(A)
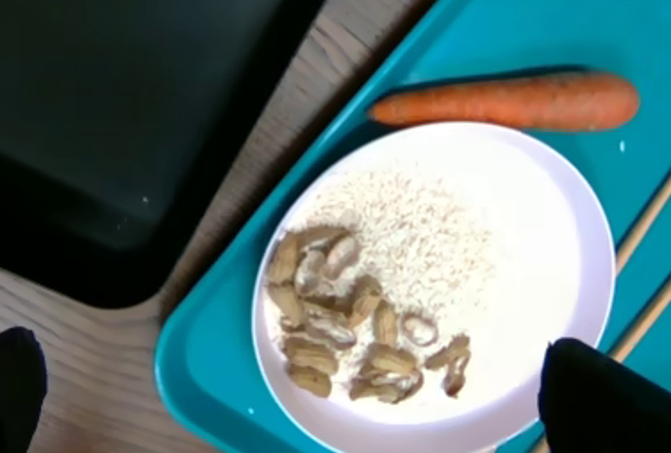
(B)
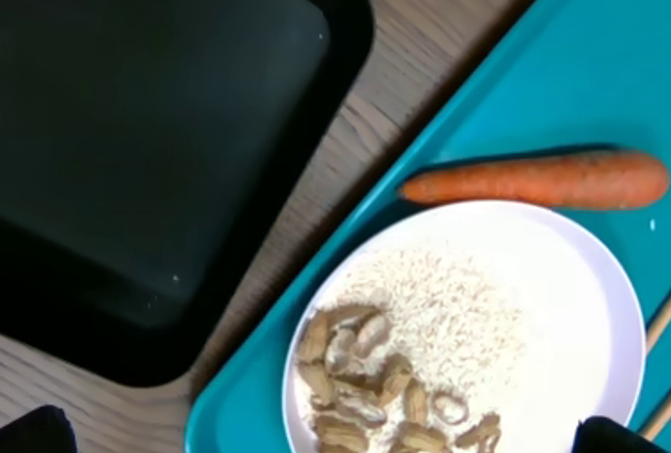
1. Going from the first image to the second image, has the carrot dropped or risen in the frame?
dropped
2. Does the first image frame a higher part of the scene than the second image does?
no
